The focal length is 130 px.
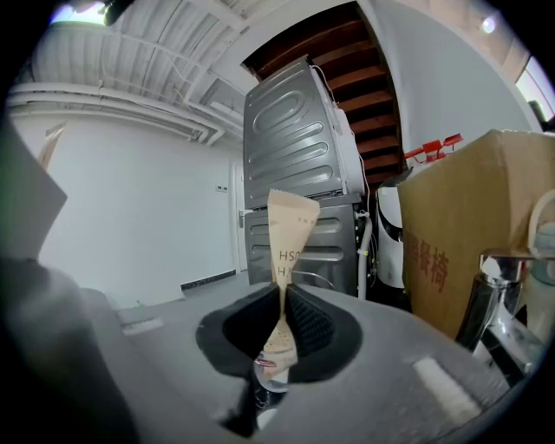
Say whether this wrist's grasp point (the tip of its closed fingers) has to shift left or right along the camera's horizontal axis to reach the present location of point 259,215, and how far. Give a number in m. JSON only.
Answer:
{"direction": "left", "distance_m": 0.090}

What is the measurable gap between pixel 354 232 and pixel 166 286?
2.244m

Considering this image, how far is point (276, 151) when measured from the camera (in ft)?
1.789

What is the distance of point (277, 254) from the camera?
0.329ft

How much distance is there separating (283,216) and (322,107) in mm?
564

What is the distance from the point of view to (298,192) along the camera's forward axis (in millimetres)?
482

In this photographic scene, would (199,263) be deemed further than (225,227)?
No

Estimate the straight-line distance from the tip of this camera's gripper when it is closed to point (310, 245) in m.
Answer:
0.366

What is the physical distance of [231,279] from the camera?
2031 mm

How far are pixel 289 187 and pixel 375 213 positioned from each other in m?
1.130

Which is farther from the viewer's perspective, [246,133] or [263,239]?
[246,133]

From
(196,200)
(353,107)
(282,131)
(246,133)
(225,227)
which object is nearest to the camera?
(282,131)

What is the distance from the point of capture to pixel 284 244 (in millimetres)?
101

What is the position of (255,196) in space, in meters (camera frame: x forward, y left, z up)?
(0.620, 0.122, 0.101)

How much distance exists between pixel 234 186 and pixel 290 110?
204.3 centimetres

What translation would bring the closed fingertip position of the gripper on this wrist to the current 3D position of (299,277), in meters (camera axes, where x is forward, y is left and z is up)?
(0.369, -0.081, -0.182)

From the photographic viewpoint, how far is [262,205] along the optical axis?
1.944ft

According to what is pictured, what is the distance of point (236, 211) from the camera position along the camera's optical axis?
7.595ft

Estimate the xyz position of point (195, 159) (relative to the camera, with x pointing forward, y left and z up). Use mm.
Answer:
(1773, 1354, 912)

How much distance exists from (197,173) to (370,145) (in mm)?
2546

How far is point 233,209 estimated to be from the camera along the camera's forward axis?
227.8 centimetres

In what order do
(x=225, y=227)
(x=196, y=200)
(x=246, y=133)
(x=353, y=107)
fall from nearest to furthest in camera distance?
(x=246, y=133)
(x=353, y=107)
(x=196, y=200)
(x=225, y=227)

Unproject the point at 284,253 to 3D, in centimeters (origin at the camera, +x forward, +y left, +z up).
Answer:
(10.0, -0.3, -2.9)

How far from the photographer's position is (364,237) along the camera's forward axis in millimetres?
390

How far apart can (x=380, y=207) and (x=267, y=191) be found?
1.006 m

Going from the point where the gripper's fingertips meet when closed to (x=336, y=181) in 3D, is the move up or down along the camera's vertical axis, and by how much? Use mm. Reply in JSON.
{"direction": "up", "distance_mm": 169}

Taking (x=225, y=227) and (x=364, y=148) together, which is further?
(x=225, y=227)
